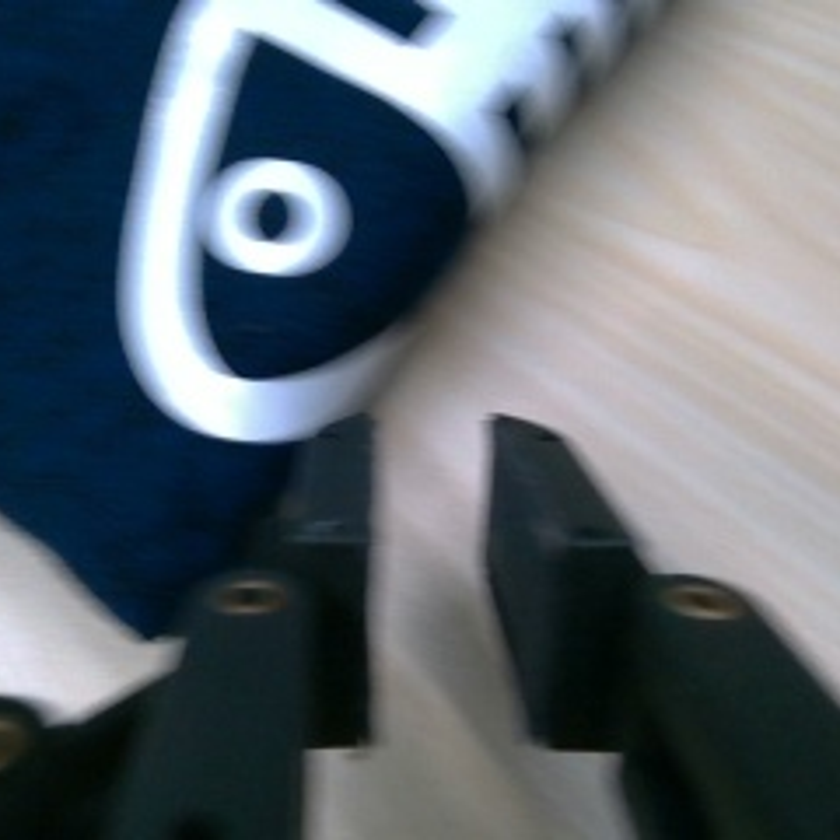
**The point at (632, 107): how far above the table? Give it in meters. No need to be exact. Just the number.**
0.00

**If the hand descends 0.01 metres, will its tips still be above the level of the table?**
yes

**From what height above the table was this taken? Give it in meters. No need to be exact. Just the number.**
0.13

